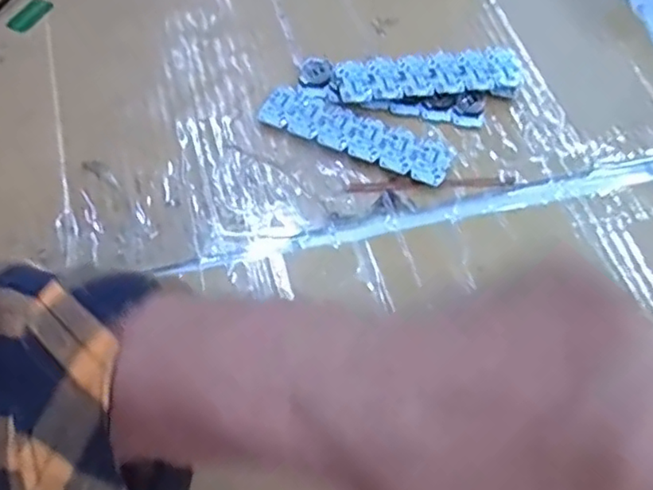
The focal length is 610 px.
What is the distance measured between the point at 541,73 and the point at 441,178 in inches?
4.07

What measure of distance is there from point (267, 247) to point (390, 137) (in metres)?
0.09

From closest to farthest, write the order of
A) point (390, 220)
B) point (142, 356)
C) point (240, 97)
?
point (142, 356)
point (390, 220)
point (240, 97)

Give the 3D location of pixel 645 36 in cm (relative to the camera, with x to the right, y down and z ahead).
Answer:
(20.6, -13.4, 39.3)

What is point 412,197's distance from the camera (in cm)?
32.4

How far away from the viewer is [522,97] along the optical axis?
35.6cm

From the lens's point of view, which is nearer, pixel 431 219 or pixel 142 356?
pixel 142 356

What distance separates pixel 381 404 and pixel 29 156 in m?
0.25

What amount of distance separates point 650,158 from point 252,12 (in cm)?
25.1

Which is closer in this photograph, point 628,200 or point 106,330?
point 106,330

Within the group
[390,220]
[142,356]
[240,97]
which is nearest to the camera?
[142,356]

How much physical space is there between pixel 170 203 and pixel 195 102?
2.57 inches

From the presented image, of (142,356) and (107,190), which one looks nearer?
(142,356)

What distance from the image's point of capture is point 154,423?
18.3 cm

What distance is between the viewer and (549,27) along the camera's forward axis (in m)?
0.39

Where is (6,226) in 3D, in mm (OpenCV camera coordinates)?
(-161, -9, 307)

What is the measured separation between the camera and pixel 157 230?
1.017 ft

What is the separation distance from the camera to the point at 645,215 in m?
0.33

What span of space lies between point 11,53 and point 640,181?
0.37m

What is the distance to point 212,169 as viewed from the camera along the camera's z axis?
32.8 cm

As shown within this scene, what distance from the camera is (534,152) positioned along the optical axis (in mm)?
343

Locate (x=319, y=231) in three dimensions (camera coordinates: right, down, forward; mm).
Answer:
(-4, -7, 313)

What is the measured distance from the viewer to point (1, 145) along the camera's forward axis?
0.32 metres
